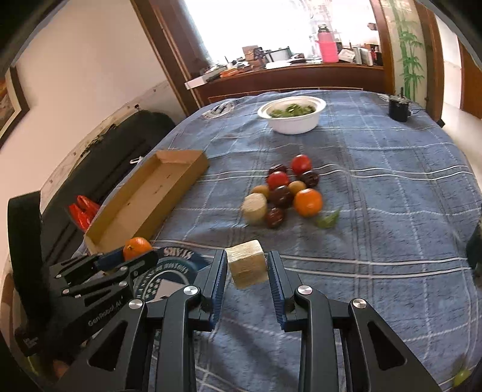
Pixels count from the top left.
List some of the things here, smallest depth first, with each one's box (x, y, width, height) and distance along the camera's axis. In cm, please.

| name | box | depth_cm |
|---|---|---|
| green leaf | [315, 209, 26, 20] | 20.8 |
| beige cylindrical food piece | [241, 193, 26, 31] | 22.5 |
| dark brown date | [265, 208, 20, 21] | 22.6 |
| dark brown date | [269, 185, 24, 23] | 23.6 |
| small brown fruit | [288, 180, 19, 16] | 24.0 |
| dark brown date | [298, 170, 21, 18] | 24.6 |
| red cherry tomato | [266, 171, 24, 19] | 25.6 |
| small brown fruit | [251, 185, 19, 15] | 25.7 |
| red cherry tomato | [291, 154, 21, 21] | 26.1 |
| dark brown date | [268, 164, 19, 11] | 28.0 |
| white bowl | [258, 96, 68, 38] | 33.0 |
| cardboard tray | [84, 150, 125, 104] | 36.9 |

